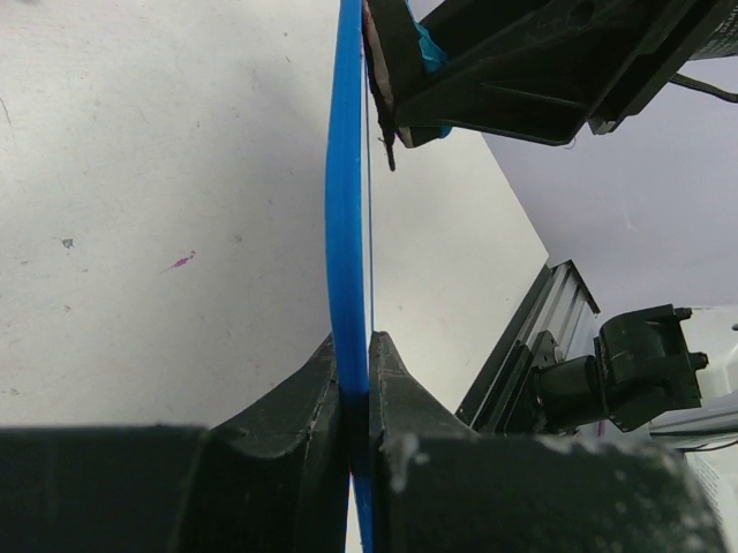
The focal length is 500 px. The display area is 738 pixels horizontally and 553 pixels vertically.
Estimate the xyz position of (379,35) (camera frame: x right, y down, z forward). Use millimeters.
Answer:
(4, -85, 175)

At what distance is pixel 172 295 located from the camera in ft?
0.836

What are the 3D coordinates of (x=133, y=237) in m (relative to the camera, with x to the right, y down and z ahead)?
(-0.118, -0.019, 0.252)

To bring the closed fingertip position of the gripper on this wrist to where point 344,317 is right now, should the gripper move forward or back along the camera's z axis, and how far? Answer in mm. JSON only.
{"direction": "back", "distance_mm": 65}

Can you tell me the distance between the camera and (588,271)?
73.0cm

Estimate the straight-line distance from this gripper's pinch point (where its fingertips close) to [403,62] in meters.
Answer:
0.105

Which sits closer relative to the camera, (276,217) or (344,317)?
(344,317)

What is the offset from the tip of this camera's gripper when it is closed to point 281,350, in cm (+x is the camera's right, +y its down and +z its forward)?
(-4.9, 2.5, 14.3)

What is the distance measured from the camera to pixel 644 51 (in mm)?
177

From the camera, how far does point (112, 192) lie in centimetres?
25.3

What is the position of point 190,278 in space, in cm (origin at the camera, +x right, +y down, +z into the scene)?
(-9.5, 0.1, 26.7)

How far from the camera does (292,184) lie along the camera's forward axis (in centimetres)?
35.6

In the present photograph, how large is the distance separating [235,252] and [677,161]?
0.584 m

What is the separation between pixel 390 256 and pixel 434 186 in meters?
0.142

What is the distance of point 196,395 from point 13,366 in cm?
7.7

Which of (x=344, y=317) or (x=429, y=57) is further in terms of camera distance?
(x=429, y=57)

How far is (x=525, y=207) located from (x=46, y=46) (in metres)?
0.619

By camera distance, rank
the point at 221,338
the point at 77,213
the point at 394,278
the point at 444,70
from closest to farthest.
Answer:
the point at 444,70 → the point at 77,213 → the point at 221,338 → the point at 394,278

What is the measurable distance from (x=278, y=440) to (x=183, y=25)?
0.348 metres

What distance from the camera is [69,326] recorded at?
0.214 metres

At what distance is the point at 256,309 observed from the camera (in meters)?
0.291

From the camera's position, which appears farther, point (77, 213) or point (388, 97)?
point (77, 213)

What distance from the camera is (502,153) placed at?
2.311 feet

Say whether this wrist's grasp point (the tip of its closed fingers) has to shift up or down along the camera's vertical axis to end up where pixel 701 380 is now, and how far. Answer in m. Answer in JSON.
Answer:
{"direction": "down", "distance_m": 0.063}

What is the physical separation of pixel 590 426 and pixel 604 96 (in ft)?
1.312

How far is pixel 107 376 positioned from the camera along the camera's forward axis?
21.8cm

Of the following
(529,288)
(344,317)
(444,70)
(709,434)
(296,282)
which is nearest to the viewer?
(344,317)
